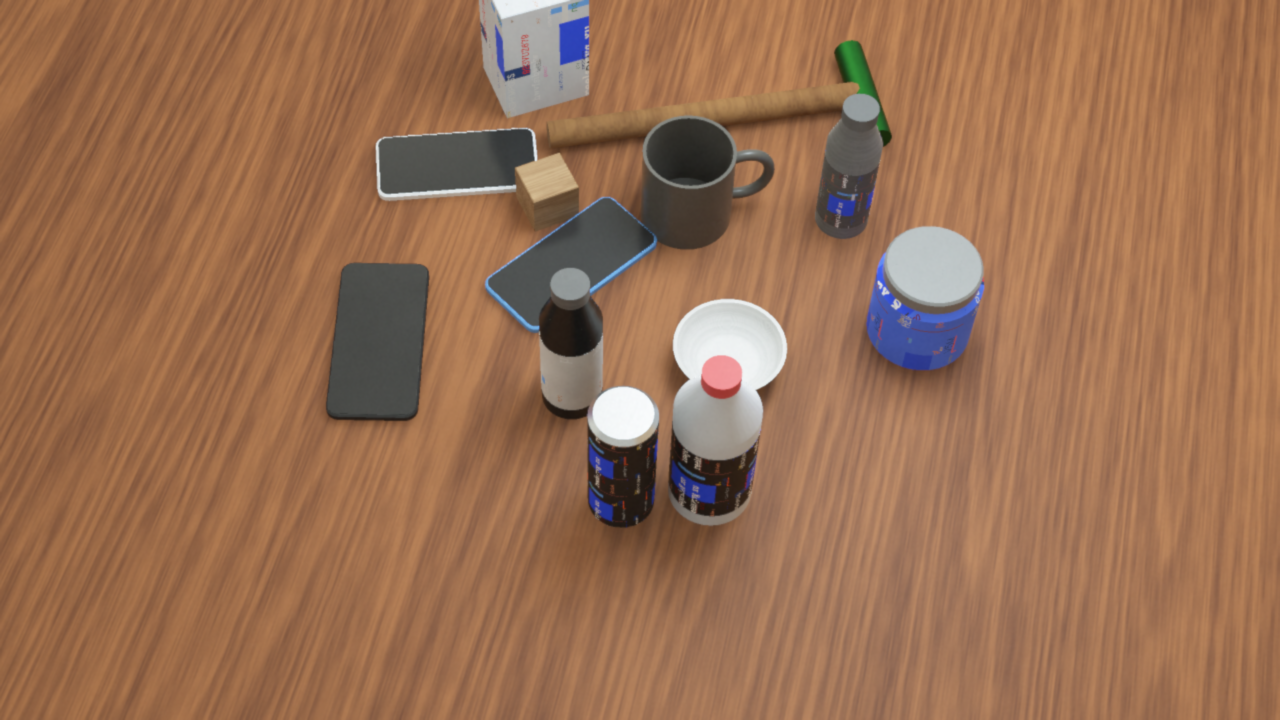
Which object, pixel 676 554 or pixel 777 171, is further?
pixel 777 171

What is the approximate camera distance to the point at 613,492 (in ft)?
4.696

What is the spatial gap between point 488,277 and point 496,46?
0.214m

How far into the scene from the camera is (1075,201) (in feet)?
5.490

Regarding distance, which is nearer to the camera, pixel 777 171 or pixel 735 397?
pixel 735 397

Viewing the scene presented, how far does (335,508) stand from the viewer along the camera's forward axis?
1.487m

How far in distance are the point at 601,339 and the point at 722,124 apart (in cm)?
32.0

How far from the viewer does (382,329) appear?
5.156 feet

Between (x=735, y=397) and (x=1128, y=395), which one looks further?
(x=1128, y=395)

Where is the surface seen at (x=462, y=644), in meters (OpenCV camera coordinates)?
(-0.135, 0.216, 1.425)

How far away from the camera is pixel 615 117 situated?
1682 millimetres

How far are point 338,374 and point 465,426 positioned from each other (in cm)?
11.5

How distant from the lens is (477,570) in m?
1.459

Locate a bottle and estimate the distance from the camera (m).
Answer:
(850, 169), 1.565 m

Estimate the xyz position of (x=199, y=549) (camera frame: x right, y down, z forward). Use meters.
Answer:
(-0.344, 0.148, 1.464)

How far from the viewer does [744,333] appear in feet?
5.178

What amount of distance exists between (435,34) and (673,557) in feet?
1.940

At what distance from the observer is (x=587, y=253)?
1.620 meters
